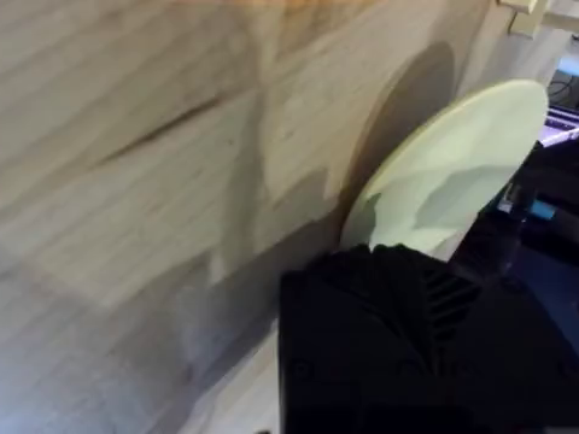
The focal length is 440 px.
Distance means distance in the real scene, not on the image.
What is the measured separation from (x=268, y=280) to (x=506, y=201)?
1.879 feet

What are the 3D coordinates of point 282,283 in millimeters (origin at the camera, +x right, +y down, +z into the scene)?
(-2, 23, 149)

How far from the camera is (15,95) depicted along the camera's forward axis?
58 millimetres

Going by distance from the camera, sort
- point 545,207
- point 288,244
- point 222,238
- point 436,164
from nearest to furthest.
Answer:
point 222,238
point 288,244
point 436,164
point 545,207

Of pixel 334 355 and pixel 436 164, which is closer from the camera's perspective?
pixel 334 355

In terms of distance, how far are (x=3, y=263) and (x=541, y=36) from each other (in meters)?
0.488

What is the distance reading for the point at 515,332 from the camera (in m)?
0.142

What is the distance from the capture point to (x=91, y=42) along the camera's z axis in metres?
0.064

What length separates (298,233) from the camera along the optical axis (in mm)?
158

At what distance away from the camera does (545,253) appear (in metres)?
2.145

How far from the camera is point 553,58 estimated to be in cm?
59.1

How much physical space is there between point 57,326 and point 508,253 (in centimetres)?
120.6

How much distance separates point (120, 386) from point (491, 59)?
0.294 metres

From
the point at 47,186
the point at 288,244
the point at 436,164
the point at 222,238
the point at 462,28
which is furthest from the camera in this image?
the point at 462,28

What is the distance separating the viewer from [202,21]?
0.261 ft

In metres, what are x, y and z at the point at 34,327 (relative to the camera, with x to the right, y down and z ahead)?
(-0.047, 0.020, 0.078)

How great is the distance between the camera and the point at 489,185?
21.5 cm

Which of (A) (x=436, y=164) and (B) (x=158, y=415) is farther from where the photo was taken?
(A) (x=436, y=164)

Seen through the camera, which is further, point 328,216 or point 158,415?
point 328,216

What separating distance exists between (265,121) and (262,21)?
2.4 centimetres

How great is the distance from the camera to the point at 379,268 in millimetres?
174

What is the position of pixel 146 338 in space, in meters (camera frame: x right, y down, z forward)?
(-0.036, 0.030, 0.108)

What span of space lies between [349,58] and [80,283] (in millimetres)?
97
